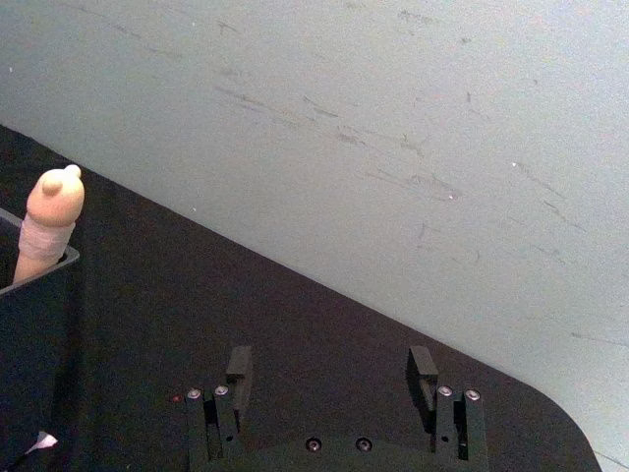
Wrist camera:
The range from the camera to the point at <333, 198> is 0.419 m.
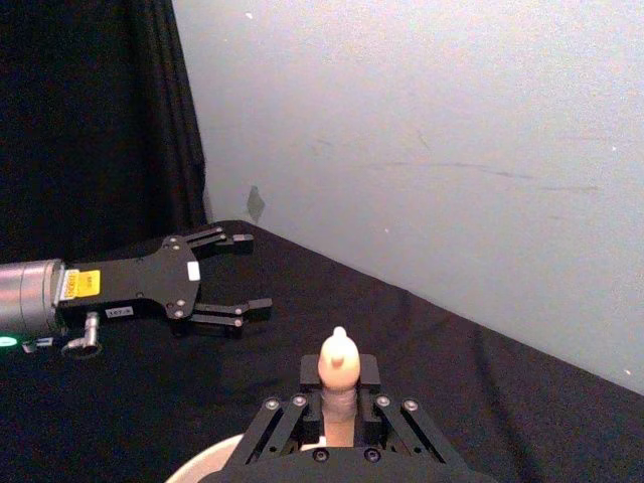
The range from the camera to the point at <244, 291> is 0.556 m.
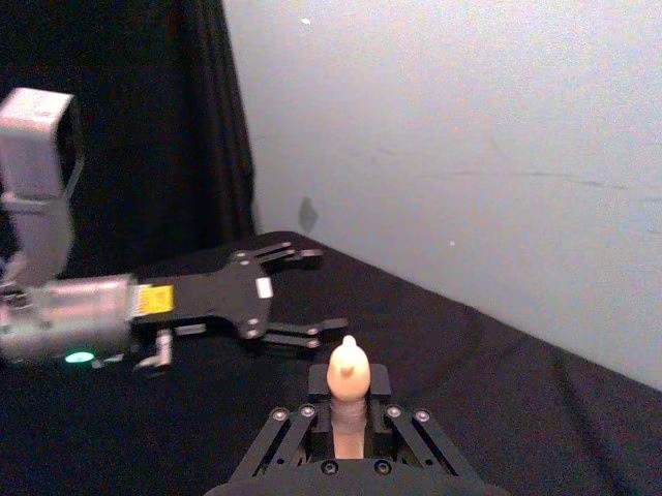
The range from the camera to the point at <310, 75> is 0.653 m.
